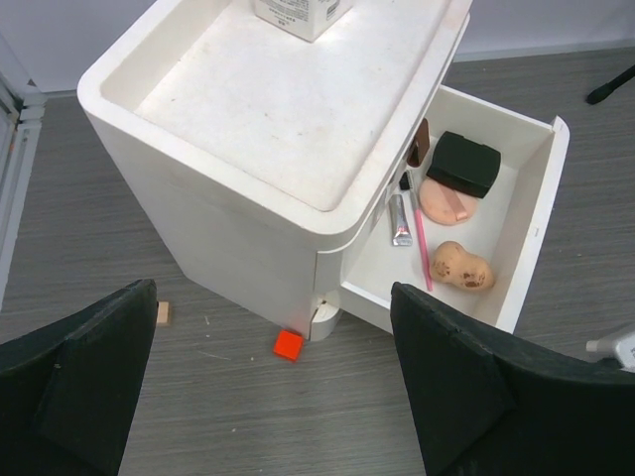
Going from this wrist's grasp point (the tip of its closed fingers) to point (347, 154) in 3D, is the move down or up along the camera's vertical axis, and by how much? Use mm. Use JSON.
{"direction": "up", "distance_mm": 74}

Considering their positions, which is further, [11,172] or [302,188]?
[11,172]

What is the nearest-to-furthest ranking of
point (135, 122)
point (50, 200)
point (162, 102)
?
point (135, 122)
point (162, 102)
point (50, 200)

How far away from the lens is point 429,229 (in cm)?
44.0

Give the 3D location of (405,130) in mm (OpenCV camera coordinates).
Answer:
(57, -70, 286)

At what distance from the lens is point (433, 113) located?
46.3 centimetres

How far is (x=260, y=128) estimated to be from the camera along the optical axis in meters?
0.295

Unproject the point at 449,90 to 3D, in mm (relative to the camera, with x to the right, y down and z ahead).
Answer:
(129, -145, 434)

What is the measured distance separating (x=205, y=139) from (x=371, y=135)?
0.113 meters

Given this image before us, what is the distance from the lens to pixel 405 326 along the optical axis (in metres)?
0.137

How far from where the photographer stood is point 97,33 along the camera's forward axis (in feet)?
1.852

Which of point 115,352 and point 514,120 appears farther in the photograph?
point 514,120

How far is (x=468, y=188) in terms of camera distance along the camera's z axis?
1.445ft

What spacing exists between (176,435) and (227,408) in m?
0.057

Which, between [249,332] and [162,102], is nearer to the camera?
[162,102]

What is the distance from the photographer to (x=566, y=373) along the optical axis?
73 mm

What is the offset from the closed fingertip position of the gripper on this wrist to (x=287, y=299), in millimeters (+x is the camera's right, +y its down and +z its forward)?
(-11, 36, 227)

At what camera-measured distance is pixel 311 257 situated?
275mm

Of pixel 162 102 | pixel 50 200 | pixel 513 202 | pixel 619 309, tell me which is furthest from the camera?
pixel 50 200

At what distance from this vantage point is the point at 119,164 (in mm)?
299

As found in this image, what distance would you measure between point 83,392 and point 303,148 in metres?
0.222

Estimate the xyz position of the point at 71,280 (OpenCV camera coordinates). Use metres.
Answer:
(-0.293, 0.050, 0.485)

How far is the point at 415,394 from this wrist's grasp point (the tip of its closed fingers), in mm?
56

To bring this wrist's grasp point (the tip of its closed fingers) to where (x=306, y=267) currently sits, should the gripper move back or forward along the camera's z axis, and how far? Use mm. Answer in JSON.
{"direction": "forward", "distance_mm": 145}

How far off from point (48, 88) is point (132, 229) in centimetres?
30.9

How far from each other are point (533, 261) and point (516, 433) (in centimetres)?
32.0

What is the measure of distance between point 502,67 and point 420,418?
0.669 metres
